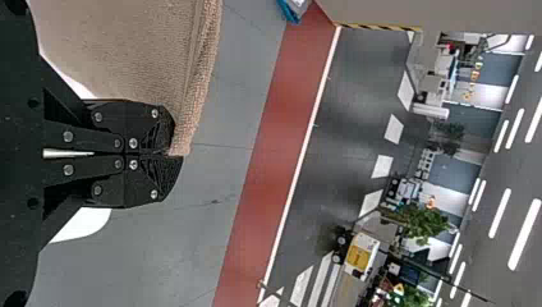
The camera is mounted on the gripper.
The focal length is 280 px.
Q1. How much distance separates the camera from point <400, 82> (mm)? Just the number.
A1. 5821

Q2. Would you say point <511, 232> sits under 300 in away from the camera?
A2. Yes

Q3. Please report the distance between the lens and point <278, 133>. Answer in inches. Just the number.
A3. 96.2

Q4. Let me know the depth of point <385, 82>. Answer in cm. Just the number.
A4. 489.1

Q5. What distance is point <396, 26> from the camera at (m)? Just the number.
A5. 2.350

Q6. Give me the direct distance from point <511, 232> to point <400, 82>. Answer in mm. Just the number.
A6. 3637

